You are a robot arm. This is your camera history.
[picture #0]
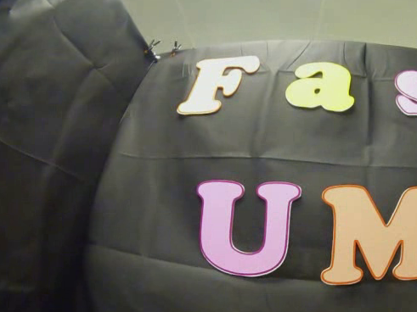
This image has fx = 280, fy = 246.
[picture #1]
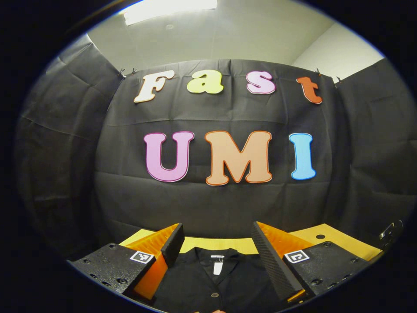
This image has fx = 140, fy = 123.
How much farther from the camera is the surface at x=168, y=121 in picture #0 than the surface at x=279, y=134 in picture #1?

37 cm

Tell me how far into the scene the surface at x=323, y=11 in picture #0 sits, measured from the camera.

173 cm

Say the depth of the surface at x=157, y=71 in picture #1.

83 cm

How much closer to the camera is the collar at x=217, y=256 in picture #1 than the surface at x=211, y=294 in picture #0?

24 cm

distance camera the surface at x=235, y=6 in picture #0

197 cm

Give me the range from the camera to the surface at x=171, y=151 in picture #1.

70 cm

